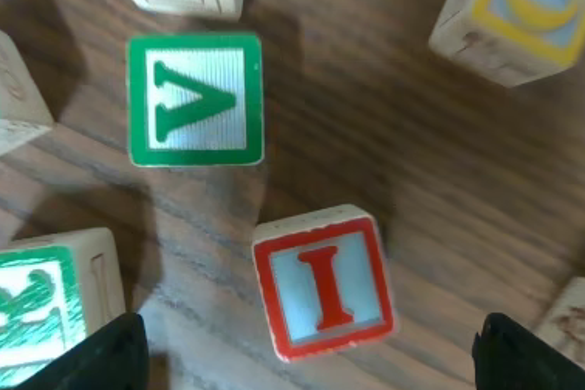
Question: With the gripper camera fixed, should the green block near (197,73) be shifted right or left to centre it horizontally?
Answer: Right.

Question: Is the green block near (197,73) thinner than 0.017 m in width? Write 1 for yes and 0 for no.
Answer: 0

